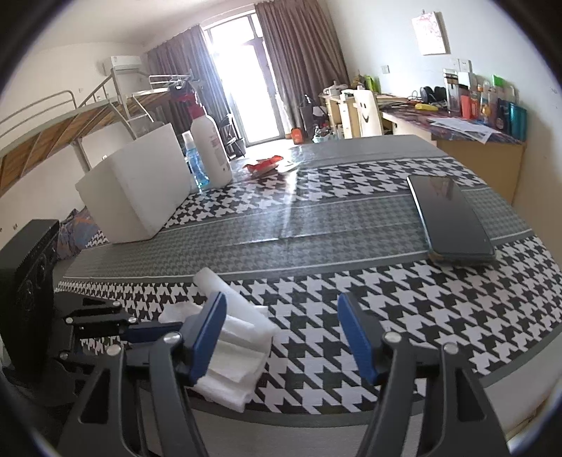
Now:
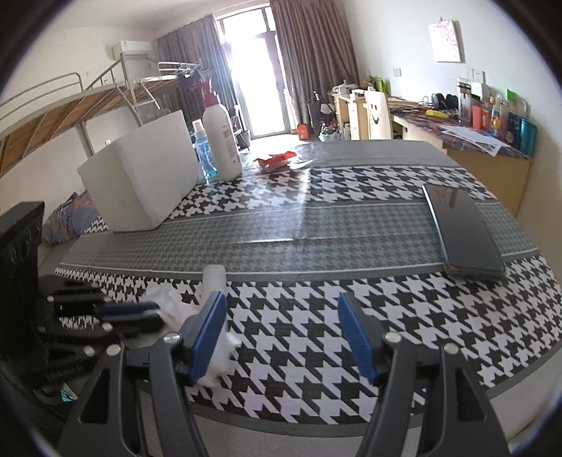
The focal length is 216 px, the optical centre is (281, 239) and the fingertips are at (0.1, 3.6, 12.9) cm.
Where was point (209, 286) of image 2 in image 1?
[200, 287]
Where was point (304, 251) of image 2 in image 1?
[288, 249]
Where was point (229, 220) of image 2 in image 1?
[219, 225]
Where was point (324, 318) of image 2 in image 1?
[306, 311]
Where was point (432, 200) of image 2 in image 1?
[417, 190]
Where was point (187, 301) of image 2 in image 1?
[180, 302]
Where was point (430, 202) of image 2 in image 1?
[414, 193]
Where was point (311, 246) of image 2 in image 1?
[295, 243]
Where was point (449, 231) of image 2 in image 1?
[433, 219]
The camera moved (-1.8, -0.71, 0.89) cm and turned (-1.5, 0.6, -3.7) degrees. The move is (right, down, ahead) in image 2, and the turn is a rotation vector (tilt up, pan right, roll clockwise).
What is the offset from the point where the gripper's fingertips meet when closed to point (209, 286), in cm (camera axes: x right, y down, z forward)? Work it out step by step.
Same point in image 1: (200, 287)
Lens distortion: too large to triangulate
Depth by eye: about 18.7 cm
Right of the camera: about -6.6 cm
Down from the camera: about 4.2 cm
Offset = (right, down, depth) - fingertips = (-6.6, 4.2, 18.7) - (0.1, 3.6, 12.9) = (-6.7, 0.6, 5.8) cm
Would closing now pinch that exact spot? no
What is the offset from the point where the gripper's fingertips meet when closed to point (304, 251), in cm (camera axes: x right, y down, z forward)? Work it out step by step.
Same point in image 1: (288, 249)
Lens distortion: small
With the camera's turn undone = (288, 249) rotated by (1.5, -0.6, 3.7) degrees = (285, 244)
Shift in x = 285 - 304 = -19 px
Pixels from centre = 285 - 281 = 4 px
Depth = (focal length * move right - pixels from centre * move ahead) / shift = (216 * (-1.8) - 4 * 0.89) / (-19) = (-388.8 - 3.56) / (-19) = -392.36 / (-19) = 20.7 cm
Right of the camera = (x - centre x) * depth / focal length = (304 - 281) * 20.7 / 216 = 2.2 cm
Down from the camera = (y - centre y) * depth / focal length = (251 - 239) * 20.7 / 216 = 1.1 cm
Offset = (right, down, depth) - fingertips = (2.2, 1.1, 20.7) - (0.1, 3.6, 12.9) = (2.1, -2.5, 7.8) cm
Would closing now pinch that exact spot? no
